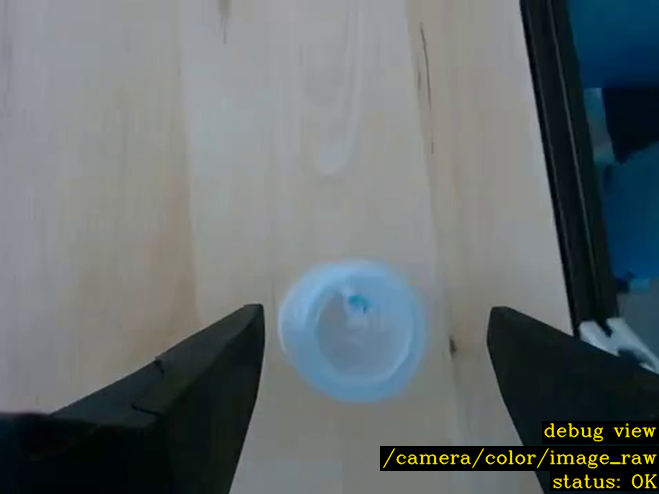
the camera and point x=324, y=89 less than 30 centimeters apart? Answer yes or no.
yes
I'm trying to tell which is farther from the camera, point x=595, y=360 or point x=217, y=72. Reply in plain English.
My answer is point x=217, y=72.
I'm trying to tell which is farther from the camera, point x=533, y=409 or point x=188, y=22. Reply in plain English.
Point x=188, y=22, it's more distant.
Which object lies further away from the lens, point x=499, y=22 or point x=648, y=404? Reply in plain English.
Point x=499, y=22 is deeper.
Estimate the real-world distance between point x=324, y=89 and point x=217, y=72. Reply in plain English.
My estimate is 4.3 centimeters.
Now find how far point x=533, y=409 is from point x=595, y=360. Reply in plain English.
About 1.7 centimeters apart.
